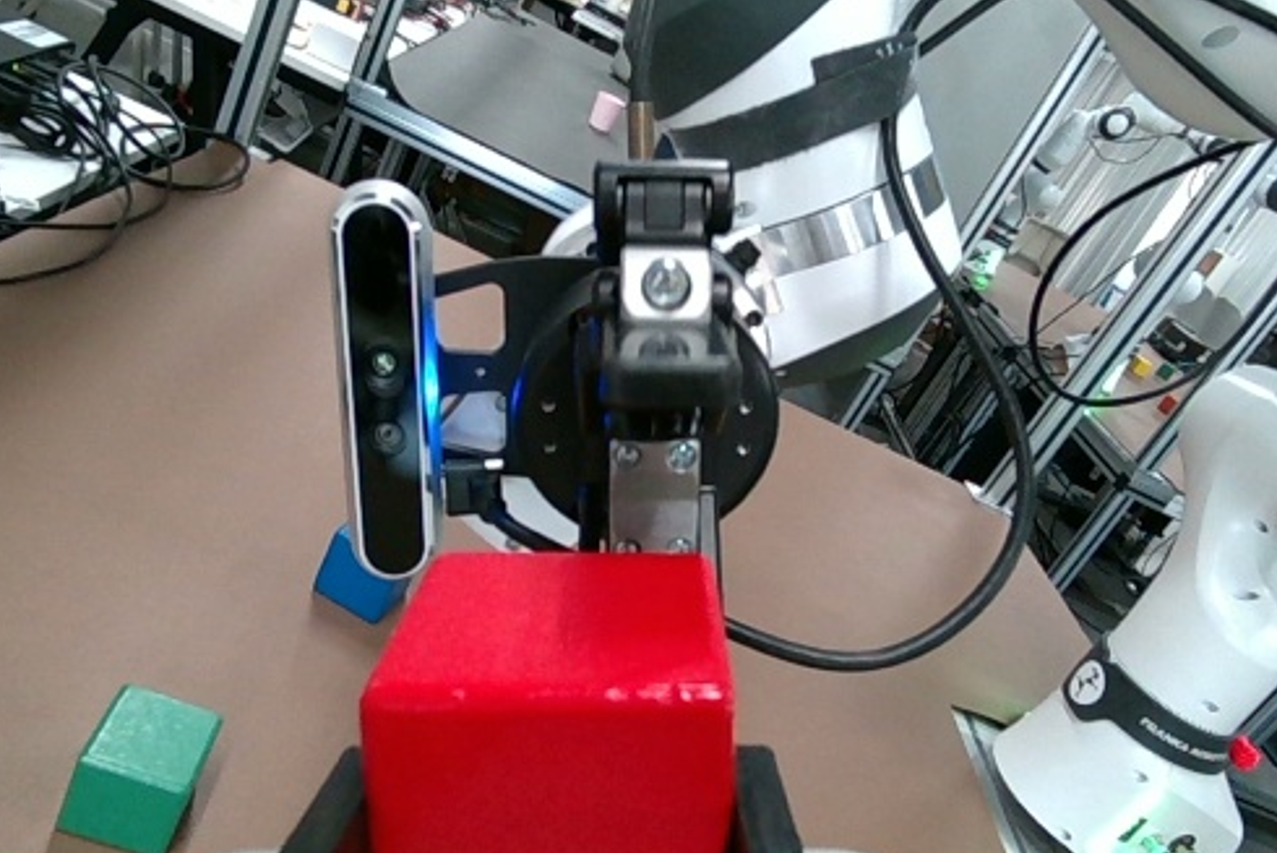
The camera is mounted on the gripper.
If the red block at pixel (x=548, y=692) gets picked up only if it is not farther from the camera than the blue block at pixel (x=345, y=590), does the red block at pixel (x=548, y=692) get picked up?
Answer: Yes
If the green block at pixel (x=136, y=770) were moved to exactly where the red block at pixel (x=548, y=692) is, would it look smaller in the photo?
Answer: No
Would shifting the red block at pixel (x=548, y=692) a little to the right in the picture bring it closer to the green block at pixel (x=136, y=770) there?
Answer: No
Would it be accurate to say the blue block at pixel (x=345, y=590) is farther from the camera than the green block at pixel (x=136, y=770)?
Answer: Yes
Would a gripper moving from the blue block at pixel (x=345, y=590) to the green block at pixel (x=136, y=770) need to go leftward in the frame?
Answer: Yes
Would a block dropped immediately to the image-left of the blue block at pixel (x=345, y=590) crowd the space between the blue block at pixel (x=345, y=590) and the red block at pixel (x=548, y=692)?
Answer: No
